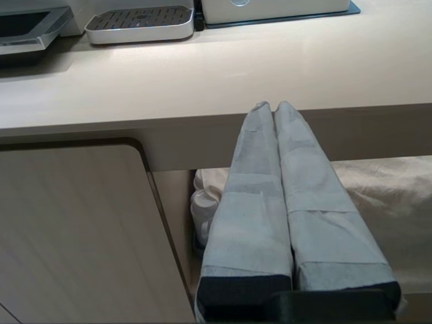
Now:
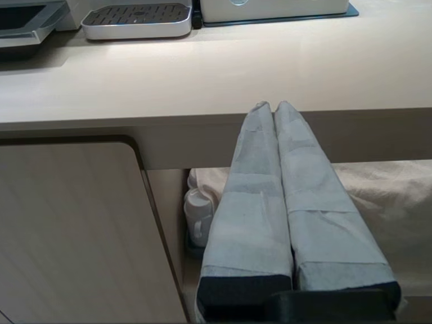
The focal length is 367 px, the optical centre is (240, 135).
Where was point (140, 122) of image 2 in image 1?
[145, 124]
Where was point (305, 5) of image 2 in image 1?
[306, 4]
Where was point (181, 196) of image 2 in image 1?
[188, 197]
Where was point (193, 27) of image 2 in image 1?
[195, 29]
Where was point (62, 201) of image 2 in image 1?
[70, 204]
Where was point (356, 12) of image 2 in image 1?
[357, 10]
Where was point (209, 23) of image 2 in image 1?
[211, 25]
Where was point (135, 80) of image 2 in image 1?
[139, 83]
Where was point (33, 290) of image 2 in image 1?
[43, 293]
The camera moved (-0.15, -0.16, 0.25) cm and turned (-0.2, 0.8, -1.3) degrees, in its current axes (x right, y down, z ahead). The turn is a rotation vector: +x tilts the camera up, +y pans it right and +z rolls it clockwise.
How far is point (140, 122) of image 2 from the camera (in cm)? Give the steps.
Match in image 1: (145, 124)
Lens distortion: small
Corrected for the turn = (145, 124) rotated by (0.2, -0.8, 1.3) degrees = (140, 120)
Disparity in y = 120 - 122 = -2 px, too small to triangulate
Depth ≈ 48.0 cm
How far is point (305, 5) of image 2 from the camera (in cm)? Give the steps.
Match in image 1: (306, 4)
Lens distortion: small
Corrected for the turn = (306, 4) rotated by (0.2, -0.8, 1.3) degrees = (304, 4)
Disparity in x = 304 - 305 = -1 px, too small to triangulate
Depth ≈ 68.6 cm
